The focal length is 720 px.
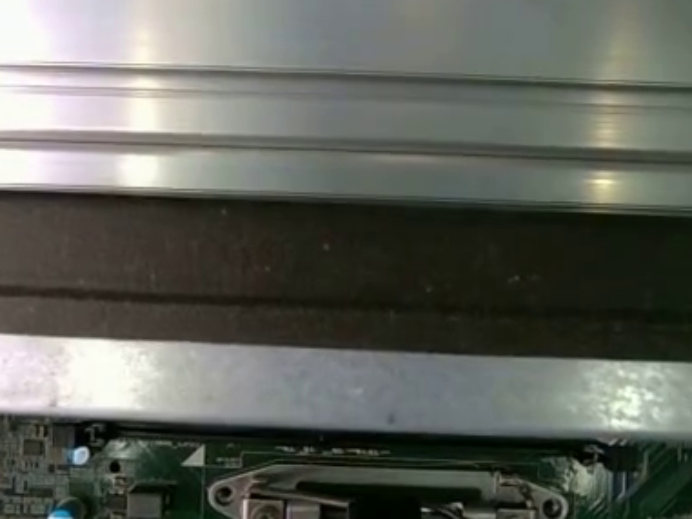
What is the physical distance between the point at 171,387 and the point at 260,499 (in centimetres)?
15.6

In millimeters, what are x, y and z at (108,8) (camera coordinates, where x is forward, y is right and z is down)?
(229, -78, -82)

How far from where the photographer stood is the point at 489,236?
5.8cm

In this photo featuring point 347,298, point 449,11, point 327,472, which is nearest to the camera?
point 347,298

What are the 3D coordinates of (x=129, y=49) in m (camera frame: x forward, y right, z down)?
(0.231, -0.071, -0.069)

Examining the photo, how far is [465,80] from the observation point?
0.234m

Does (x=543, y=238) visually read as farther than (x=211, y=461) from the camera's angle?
No

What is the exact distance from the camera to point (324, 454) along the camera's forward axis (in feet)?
0.680

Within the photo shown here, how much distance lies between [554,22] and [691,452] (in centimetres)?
13.7

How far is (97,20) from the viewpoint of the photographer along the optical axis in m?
0.229

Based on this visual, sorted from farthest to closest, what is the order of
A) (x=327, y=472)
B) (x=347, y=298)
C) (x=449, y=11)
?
(x=449, y=11)
(x=327, y=472)
(x=347, y=298)

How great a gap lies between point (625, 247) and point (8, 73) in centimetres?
22.6

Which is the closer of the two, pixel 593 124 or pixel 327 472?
pixel 327 472

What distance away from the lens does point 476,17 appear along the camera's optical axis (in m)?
0.232

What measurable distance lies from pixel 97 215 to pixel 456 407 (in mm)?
33

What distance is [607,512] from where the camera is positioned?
211 millimetres

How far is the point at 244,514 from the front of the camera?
0.203 meters

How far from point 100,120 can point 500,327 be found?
20.4cm

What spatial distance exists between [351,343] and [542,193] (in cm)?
19.3

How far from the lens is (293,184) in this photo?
23.7 centimetres

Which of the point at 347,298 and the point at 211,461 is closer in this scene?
the point at 347,298

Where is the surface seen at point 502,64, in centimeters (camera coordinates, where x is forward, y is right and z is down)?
(23.3, 5.0, -6.3)

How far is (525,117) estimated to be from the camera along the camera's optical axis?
0.235 metres
